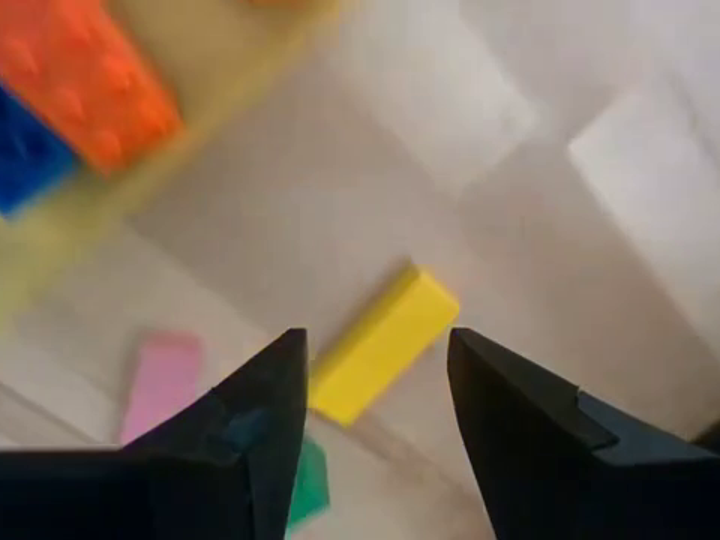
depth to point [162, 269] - 7.7 in
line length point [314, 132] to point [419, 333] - 3.6 in
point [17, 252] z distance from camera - 7.3 in
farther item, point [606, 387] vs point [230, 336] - Point [606, 387]
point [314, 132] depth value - 7.2 in
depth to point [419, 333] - 8.1 in
